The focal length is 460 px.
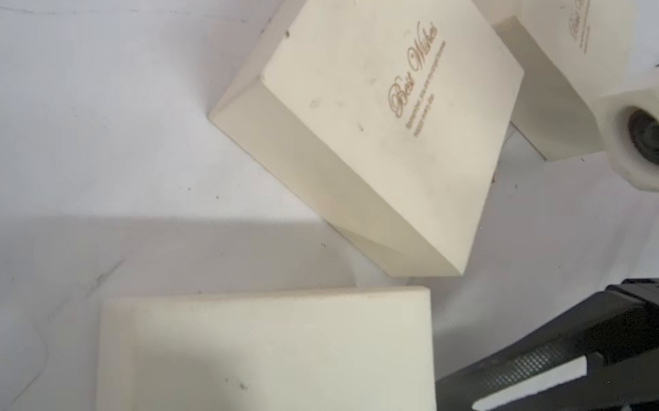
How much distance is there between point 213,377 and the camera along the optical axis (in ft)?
0.324

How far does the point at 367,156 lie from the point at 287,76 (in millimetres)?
33

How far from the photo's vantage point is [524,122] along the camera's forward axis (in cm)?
24.3

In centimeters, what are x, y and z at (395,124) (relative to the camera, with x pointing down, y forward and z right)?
(-2.4, 14.5, 2.0)

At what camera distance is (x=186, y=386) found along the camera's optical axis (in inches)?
3.75

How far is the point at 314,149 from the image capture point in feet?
0.434

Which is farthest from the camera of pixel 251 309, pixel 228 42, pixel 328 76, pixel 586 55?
pixel 586 55

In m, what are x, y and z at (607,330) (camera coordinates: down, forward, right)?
(0.040, 0.164, 0.093)

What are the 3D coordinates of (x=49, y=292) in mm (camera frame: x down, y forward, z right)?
(21, 112, -73)

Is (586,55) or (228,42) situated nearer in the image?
(228,42)

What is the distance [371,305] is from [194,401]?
0.053 meters

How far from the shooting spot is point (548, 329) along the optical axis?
0.169m

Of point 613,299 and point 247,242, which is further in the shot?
point 613,299

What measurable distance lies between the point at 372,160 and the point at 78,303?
90 mm

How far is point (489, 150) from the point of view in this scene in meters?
0.172

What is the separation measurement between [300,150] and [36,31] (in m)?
0.079

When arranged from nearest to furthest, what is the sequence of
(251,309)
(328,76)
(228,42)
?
(251,309) → (328,76) → (228,42)

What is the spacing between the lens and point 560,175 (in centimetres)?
27.1

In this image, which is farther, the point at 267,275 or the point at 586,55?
the point at 586,55

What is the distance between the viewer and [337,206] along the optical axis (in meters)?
0.155

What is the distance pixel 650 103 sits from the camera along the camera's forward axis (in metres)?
0.128

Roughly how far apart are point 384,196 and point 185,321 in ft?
0.225

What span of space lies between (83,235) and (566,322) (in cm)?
16.1
